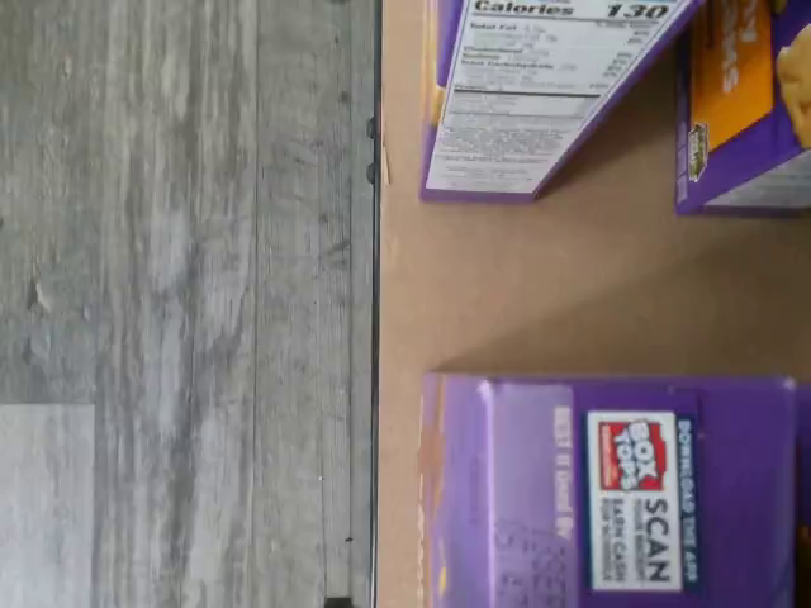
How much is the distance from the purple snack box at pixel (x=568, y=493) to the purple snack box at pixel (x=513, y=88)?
roughly 111 millimetres

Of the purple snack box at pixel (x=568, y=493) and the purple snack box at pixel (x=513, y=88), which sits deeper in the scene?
the purple snack box at pixel (x=513, y=88)

